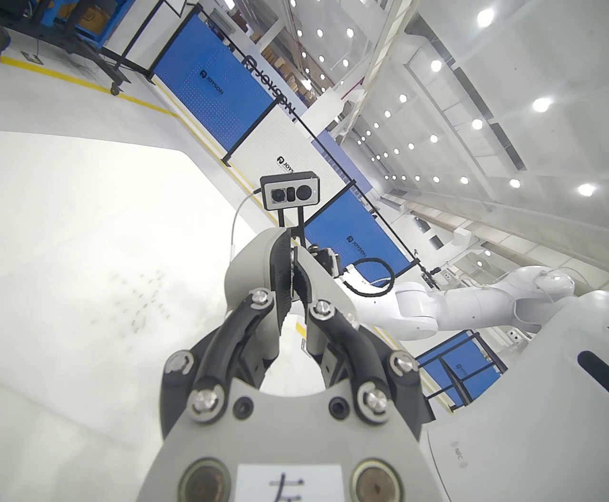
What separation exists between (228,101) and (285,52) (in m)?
4.510

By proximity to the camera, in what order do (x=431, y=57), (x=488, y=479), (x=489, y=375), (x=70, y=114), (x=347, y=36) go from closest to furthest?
1. (x=488, y=479)
2. (x=70, y=114)
3. (x=489, y=375)
4. (x=431, y=57)
5. (x=347, y=36)

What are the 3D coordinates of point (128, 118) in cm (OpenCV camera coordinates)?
(-141.5, -112.9, 183.3)

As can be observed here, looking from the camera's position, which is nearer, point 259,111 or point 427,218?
point 259,111

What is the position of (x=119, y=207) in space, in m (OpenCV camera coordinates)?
(-0.291, -0.072, 0.364)

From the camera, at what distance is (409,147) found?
5.878 m

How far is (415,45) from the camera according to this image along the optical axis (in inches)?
142.78

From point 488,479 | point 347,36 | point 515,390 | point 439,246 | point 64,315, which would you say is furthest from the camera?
point 439,246

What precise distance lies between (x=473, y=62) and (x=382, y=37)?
1.525 meters

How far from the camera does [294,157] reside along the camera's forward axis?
9.724 feet

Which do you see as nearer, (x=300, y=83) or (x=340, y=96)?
(x=340, y=96)

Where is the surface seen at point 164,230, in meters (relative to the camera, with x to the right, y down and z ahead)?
(-0.244, -0.038, 0.418)

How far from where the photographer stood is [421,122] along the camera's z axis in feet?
16.094

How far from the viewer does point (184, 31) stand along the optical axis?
2510 millimetres

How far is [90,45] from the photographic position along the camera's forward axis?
172.7 centimetres

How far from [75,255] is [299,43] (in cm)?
760.6

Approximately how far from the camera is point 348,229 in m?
3.099

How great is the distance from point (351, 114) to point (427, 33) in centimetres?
257.1

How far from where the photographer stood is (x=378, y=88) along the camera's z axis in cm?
515.8

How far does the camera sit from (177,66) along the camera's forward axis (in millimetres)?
2656

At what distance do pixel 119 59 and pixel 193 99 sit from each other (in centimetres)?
86.3

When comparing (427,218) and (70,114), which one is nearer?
(70,114)

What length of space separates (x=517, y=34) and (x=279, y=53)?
5.348 meters
